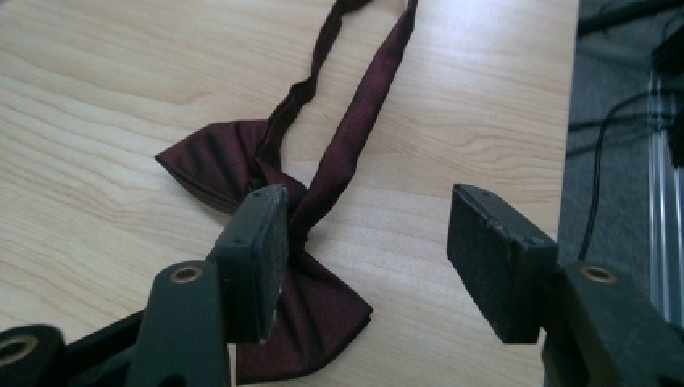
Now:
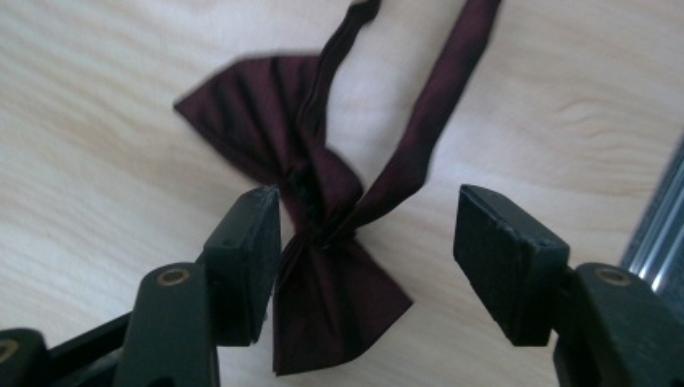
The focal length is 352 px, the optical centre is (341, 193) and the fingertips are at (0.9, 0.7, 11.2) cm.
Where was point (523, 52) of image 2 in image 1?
[426, 111]
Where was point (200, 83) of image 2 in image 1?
[178, 141]
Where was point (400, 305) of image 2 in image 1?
[361, 313]
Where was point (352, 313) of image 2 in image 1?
[313, 328]
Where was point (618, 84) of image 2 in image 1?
[503, 124]
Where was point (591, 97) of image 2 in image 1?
[485, 135]
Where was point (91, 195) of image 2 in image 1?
[73, 247]
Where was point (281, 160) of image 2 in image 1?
[241, 191]
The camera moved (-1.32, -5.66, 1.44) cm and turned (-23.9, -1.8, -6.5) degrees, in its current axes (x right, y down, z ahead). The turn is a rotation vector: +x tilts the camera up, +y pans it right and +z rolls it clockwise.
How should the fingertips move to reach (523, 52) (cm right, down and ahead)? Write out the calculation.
In image 1: (426, 111)
Lens distortion: small
Corrected for the turn = (426, 111) rotated by (23.9, 1.8, 6.5) degrees = (478, -59)
Parallax in y = -59 - 52 = -111 px
Pixels from centre = -59 - 193 = -252 px
Depth = (focal length * move down - pixels from centre * move ahead) / parallax = (352 * (-5.66) - (-252) * 1.44) / (-111) = (-1992.32 - (-362.88)) / (-111) = -1629.44 / (-111) = 14.7 cm
Right of the camera = (x - centre x) * depth / focal length = (523 - 341) * 14.7 / 352 = 7.6 cm
Down from the camera = (y - centre y) * depth / focal length = (52 - 193) * 14.7 / 352 = -5.9 cm
From the fingertips = (right, down, depth) - fingertips = (7.6, -5.9, 14.7) - (0.9, 0.7, 11.2) = (6.7, -6.6, 3.5) cm
Between the fingers? no
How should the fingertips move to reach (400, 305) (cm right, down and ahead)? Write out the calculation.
In image 1: (361, 313)
Lens distortion: small
Corrected for the turn = (361, 313) rotated by (23.9, 1.8, 6.5) degrees = (366, 164)
Parallax in y = 164 - 305 = -141 px
Pixels from centre = 164 - 193 = -29 px
Depth = (focal length * move down - pixels from centre * move ahead) / parallax = (352 * (-5.66) - (-29) * 1.44) / (-141) = (-1992.32 - (-41.76)) / (-141) = -1950.56 / (-141) = 13.8 cm
Right of the camera = (x - centre x) * depth / focal length = (400 - 341) * 13.8 / 352 = 2.3 cm
Down from the camera = (y - centre y) * depth / focal length = (305 - 193) * 13.8 / 352 = 4.4 cm
From the fingertips = (right, down, depth) - fingertips = (2.3, 4.4, 13.8) - (0.9, 0.7, 11.2) = (1.4, 3.7, 2.6) cm
Between the fingers? no
